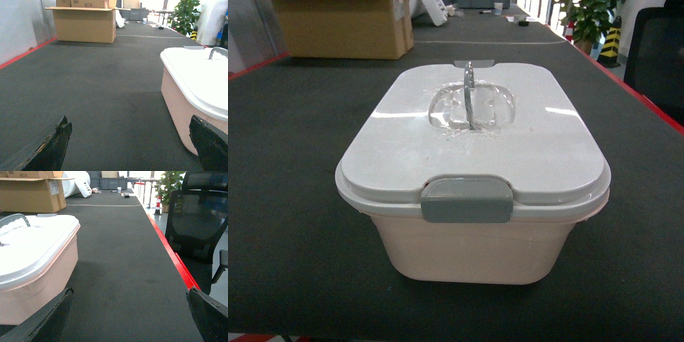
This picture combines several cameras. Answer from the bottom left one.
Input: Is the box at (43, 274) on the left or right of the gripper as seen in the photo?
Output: Left.
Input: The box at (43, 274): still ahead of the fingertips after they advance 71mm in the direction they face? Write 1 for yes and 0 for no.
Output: 1
